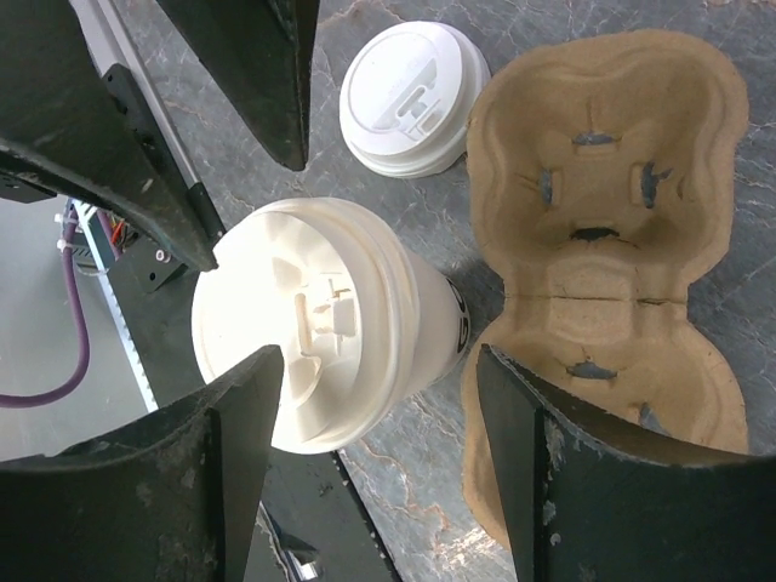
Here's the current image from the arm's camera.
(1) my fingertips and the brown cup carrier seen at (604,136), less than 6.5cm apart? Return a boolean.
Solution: false
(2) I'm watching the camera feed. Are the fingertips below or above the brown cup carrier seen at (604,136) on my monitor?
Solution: below
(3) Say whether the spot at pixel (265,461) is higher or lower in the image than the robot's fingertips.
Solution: lower
